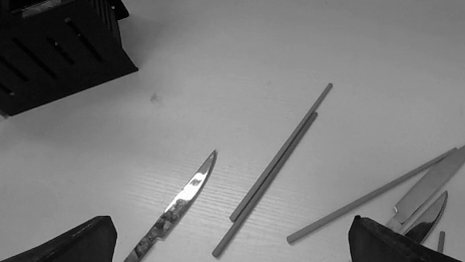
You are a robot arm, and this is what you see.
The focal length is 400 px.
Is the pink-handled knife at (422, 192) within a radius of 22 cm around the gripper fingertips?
no
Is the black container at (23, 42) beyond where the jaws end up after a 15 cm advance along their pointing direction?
yes
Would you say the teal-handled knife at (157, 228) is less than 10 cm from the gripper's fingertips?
no
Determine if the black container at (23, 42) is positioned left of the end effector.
yes
